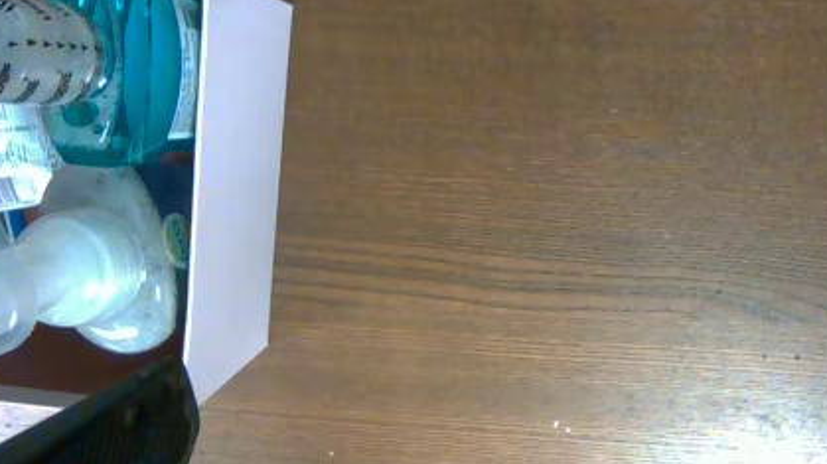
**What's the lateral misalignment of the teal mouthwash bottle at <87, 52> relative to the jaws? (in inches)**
Left: 5 inches

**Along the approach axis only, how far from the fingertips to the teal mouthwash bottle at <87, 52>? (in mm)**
Roughly 129 millimeters

